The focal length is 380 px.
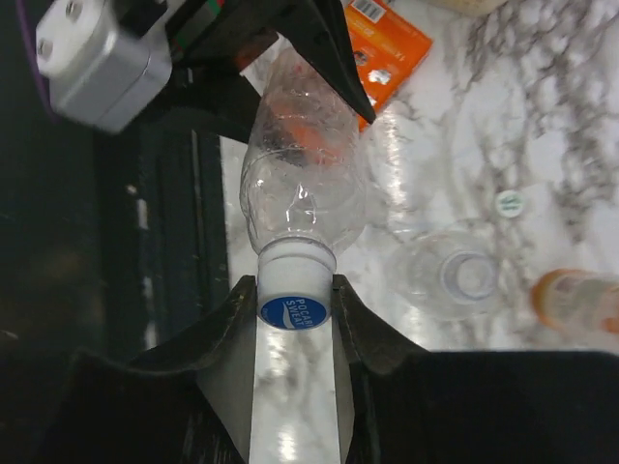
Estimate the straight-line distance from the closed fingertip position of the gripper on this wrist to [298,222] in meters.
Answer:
0.024

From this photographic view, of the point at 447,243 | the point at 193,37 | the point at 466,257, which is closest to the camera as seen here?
the point at 193,37

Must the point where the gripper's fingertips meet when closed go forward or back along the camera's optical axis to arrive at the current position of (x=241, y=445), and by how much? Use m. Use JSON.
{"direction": "back", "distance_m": 0.059}

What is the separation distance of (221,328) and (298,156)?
9.3 centimetres

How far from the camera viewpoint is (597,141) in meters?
0.398

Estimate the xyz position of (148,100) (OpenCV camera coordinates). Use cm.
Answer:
(-6.0, -4.9, 13.8)

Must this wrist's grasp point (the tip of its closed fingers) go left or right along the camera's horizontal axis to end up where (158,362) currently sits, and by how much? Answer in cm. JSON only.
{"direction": "left", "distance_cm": 2.2}

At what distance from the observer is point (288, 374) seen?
427 mm

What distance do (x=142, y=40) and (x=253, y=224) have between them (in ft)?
0.250

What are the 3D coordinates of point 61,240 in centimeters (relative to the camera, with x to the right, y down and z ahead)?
(-31.0, 0.8, 46.5)

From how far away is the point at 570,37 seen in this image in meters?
0.405

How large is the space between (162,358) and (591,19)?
20.90 inches

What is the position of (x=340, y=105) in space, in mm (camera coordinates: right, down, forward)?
(16, -72, 214)

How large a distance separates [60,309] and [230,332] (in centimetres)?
47.6

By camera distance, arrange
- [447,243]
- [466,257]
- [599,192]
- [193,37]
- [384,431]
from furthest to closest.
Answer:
[599,192] > [447,243] > [466,257] > [193,37] > [384,431]

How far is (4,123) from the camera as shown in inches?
19.01

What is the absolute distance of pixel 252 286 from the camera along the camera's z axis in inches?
5.12

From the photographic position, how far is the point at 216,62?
0.211m

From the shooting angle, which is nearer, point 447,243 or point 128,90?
point 128,90

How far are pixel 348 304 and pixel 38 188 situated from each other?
1.686ft

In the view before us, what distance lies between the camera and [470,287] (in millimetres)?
209

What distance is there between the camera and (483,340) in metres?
0.403

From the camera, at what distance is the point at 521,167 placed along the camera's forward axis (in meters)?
0.406

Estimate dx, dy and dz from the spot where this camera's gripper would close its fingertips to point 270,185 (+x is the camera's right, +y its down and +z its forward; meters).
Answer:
(-0.011, -0.040, 0.010)

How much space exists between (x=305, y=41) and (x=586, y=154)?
365 mm

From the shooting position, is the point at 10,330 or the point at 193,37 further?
the point at 10,330
